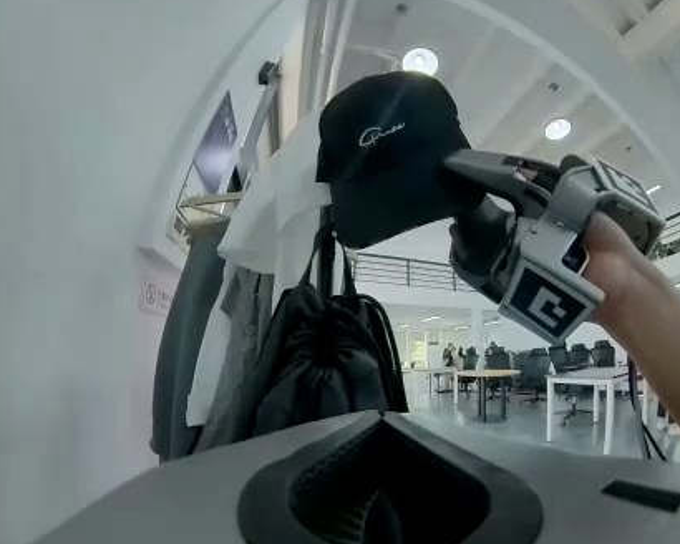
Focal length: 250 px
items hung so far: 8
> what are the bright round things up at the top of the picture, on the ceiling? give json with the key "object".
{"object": "ceiling lights"}
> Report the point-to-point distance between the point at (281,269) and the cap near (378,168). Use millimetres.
200mm.
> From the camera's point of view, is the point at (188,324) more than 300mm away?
Yes.
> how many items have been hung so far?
8 items
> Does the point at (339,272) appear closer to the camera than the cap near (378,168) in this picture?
No.
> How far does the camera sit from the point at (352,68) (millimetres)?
3430mm.
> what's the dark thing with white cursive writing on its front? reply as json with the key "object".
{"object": "cap"}
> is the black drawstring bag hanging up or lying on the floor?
it's hanging up.
